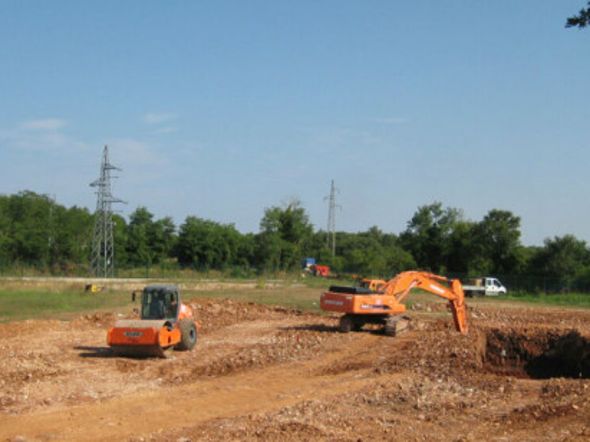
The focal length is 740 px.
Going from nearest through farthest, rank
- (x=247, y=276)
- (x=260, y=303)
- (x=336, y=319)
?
(x=336, y=319), (x=260, y=303), (x=247, y=276)

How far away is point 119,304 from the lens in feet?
132

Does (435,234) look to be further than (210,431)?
Yes

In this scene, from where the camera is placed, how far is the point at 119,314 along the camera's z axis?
113ft

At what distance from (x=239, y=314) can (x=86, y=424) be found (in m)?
21.4

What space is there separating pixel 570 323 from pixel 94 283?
3594cm

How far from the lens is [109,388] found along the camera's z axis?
19346 millimetres

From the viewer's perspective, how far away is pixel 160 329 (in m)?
23.0

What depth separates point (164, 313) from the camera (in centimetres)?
2463

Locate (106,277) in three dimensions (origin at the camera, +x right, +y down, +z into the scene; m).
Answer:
(-17.21, 5.22, 67.41)

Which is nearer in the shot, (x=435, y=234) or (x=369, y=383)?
(x=369, y=383)

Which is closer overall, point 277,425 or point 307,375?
point 277,425

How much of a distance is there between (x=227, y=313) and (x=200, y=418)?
842 inches

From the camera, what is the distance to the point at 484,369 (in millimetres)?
23087

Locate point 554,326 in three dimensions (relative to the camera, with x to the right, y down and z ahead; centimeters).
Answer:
(1041, 423, 2915)

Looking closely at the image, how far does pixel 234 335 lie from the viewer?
2974 cm

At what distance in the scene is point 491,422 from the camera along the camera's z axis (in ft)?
50.9

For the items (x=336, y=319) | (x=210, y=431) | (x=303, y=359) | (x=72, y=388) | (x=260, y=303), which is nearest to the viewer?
(x=210, y=431)

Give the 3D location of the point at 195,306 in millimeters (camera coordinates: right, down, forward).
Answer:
(-5238, 4535, 38815)

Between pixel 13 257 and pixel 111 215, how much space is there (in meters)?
12.5

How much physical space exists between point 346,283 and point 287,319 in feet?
117

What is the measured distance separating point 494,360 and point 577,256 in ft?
152

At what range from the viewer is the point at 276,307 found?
1577 inches
